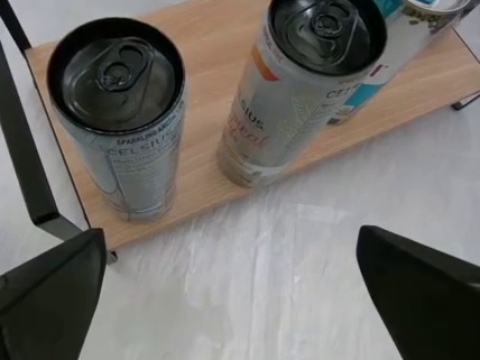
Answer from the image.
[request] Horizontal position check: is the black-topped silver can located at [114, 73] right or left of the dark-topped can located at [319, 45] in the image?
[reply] left
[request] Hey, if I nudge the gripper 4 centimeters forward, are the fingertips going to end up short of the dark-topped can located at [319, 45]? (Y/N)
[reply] Y
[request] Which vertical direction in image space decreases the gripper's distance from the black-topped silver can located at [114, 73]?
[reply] up
